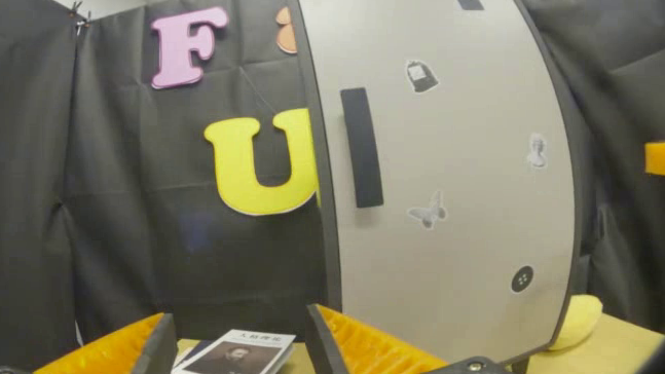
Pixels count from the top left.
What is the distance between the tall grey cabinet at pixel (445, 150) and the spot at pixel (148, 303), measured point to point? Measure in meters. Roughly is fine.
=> 1.08 m.
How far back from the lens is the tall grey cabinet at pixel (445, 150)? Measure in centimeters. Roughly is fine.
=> 38 cm.
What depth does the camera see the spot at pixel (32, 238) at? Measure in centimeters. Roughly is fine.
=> 70 cm.
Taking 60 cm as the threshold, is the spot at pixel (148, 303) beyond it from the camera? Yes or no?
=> Yes.
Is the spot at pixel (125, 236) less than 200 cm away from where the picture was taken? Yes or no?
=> Yes.
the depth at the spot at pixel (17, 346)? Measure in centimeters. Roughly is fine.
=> 53 cm.
